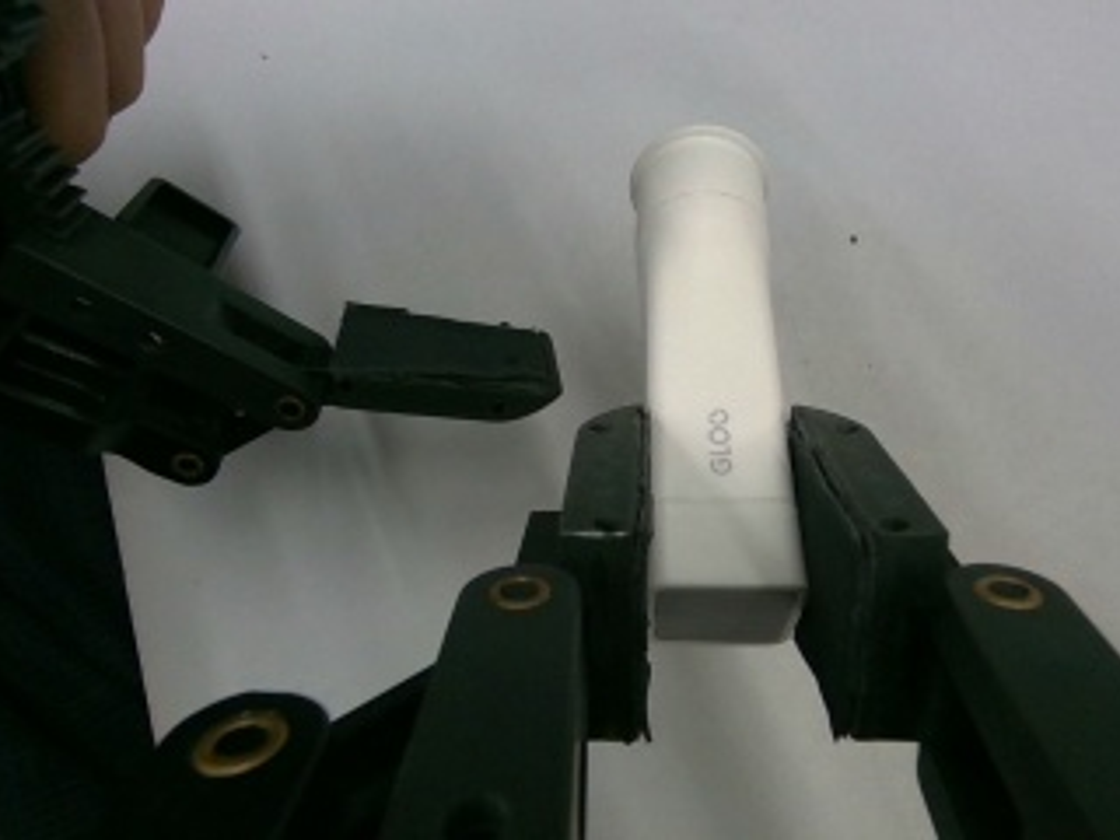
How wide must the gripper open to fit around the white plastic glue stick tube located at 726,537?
0.015 m
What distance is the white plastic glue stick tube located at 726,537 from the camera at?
0.078 m
